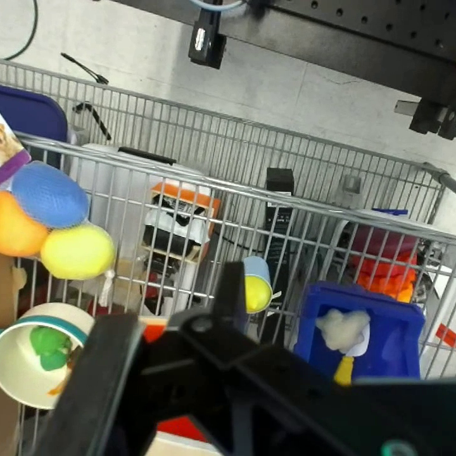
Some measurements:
If the orange egg seen at 8,225 is tapped gently on its left side as the camera sees it, so it shifts a bit, are the yellow handle and the orange egg seen at 8,225 closer together or further apart afterwards?
Closer together.
If the yellow handle were shoved sideways into the blue egg seen at 50,193, which side of the yellow handle would take the hit, left or right, as the camera sees it?
Left.
